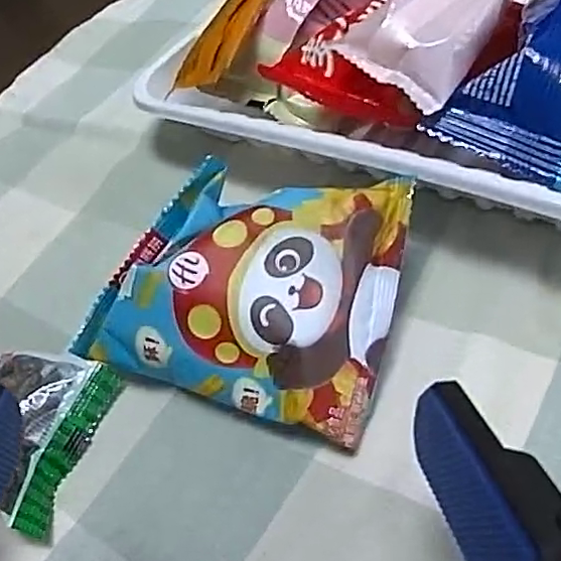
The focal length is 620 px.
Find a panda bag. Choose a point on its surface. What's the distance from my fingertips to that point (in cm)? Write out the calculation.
Where the fingertips would meet: pixel (222, 398), depth ≈ 12.9 cm
Panda bag: pixel (261, 308), depth ≈ 16.6 cm
Ahead = object depth - fingertip depth = 16.6 - 12.9 = 3.7 cm
Right of the fingertips ≈ 1.1 cm
Down from the fingertips ≈ -1.5 cm
Straight-line distance = sqrt(ahead^2 + right^2 + down^2) = sqrt(3.7^2 + 1.1^2 + (-1.5)^2) = 4.1 cm
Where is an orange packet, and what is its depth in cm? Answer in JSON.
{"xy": [211, 57], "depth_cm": 24.7}
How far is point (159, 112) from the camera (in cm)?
25.0
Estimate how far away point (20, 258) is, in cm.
26.5
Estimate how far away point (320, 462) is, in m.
0.156
